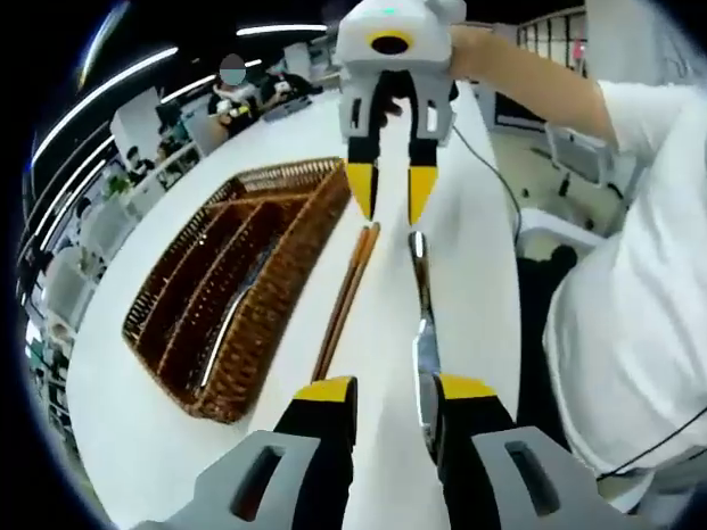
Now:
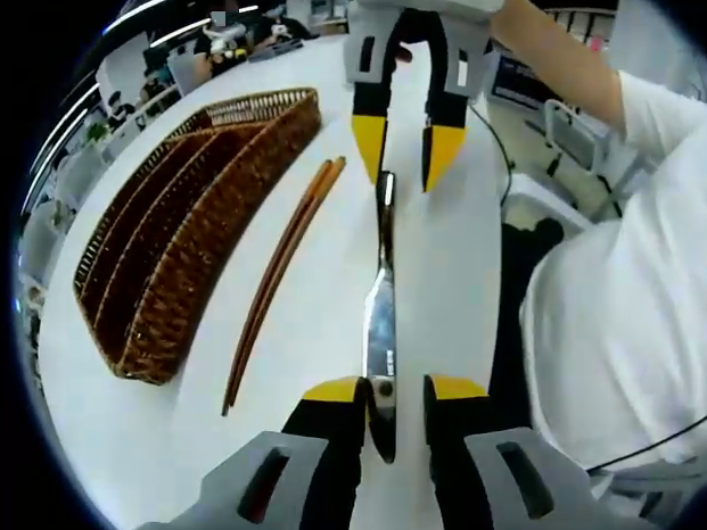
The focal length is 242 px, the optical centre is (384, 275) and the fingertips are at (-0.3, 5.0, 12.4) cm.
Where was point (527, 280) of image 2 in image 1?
[547, 306]
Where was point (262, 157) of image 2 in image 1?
[309, 227]
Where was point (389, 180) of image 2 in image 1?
[418, 237]
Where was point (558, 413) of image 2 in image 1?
[584, 421]
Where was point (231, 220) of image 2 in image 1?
[288, 282]
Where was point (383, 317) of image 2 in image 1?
[428, 355]
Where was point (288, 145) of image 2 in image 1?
[327, 213]
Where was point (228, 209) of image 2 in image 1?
[285, 274]
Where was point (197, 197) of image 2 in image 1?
[256, 263]
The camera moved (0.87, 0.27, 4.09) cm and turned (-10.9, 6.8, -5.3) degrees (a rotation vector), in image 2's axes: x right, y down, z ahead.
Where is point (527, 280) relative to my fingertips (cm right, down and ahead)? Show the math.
Match in image 1: (547, 306)
Lens distortion: too large to triangulate
Depth ≈ 29.6 cm
Right of the camera ≈ 20.1 cm
Down from the camera ≈ 0.6 cm
Offset = (right, down, depth) − fingertips = (20.1, 0.6, 29.6) − (-0.3, 5.0, 12.4) = (20.4, -4.4, 17.2) cm
Between the fingers? no
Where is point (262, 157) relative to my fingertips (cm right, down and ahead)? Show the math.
Match in image 1: (309, 227)
Lens distortion: too large to triangulate
Depth ≈ 17.5 cm
Right of the camera ≈ -10.8 cm
Down from the camera ≈ -10.5 cm
Offset = (right, down, depth) − fingertips = (-10.8, -10.5, 17.5) − (-0.3, 5.0, 12.4) = (-10.5, -15.5, 5.1) cm
Between the fingers? no
